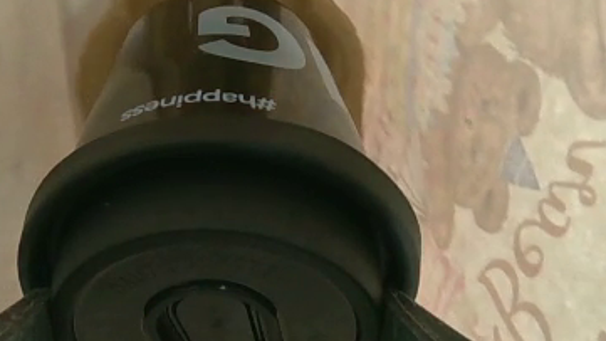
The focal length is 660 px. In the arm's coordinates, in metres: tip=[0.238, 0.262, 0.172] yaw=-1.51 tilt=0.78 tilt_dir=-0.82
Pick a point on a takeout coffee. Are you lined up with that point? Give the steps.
Takeout coffee: at (219, 311)
Where the gripper would land if it went straight down: (217, 302)
Error right in the image ≈ -0.009 m
Error up in the image ≈ 0.009 m
Image right, in the arm's axes = (cos(yaw), sin(yaw)) = (cos(-1.51), sin(-1.51)) = (0.061, -0.998)
Image up, in the arm's axes = (-sin(yaw), cos(yaw)) = (0.998, 0.061)
Move = error right × image right + error up × image up = -0.009 × (0.061, -0.998) + 0.009 × (0.998, 0.061) = (0.008, 0.010) m
New position = tip + move = (0.238, 0.262) + (0.008, 0.010) = (0.246, 0.272) m
Distance to move = √(0.008² + 0.010²) = 0.013 m
Lined up (within 0.02 m)? 0.013 < 0.02, so yes
